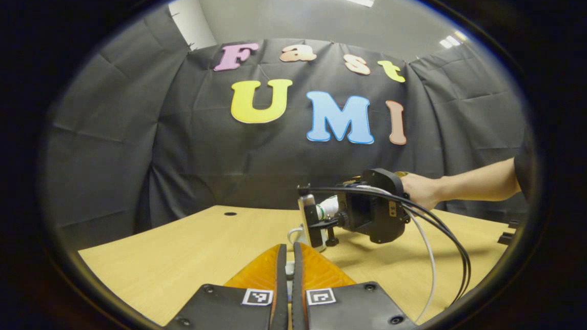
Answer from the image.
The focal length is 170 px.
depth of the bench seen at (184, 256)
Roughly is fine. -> About 260 mm
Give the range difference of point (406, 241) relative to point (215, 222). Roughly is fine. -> About -215 mm
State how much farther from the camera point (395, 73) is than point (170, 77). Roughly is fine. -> About 182 mm
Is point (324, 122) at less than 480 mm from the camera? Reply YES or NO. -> NO
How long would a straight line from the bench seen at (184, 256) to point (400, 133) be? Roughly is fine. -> About 1203 mm
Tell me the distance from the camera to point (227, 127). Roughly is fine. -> About 808 mm
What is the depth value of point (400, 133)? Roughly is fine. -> About 865 mm
